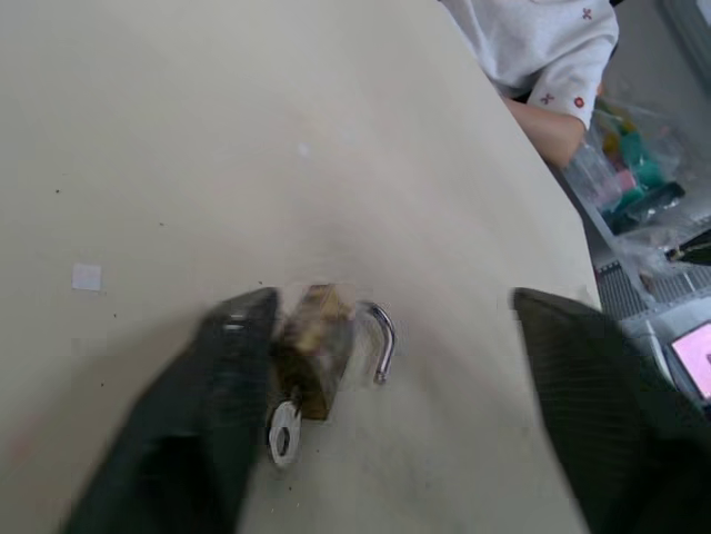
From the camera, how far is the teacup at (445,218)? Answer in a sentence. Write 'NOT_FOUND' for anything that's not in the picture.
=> NOT_FOUND
